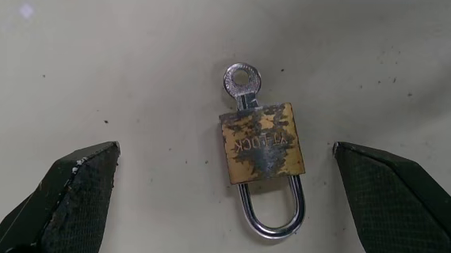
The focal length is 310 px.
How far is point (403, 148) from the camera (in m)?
0.101
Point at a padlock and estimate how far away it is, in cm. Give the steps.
Pixel: (261, 142)
Edges: (248, 64), (278, 239)
Size in pixels = √((278 - 248)² + (239 - 64)²) = 178 px
Real size ≈ 5.7 cm
Distance = focal length · real size / size in pixels = 310 · 5.7 / 178 = 9.9 cm
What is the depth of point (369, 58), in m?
0.106
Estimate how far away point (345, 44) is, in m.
0.107
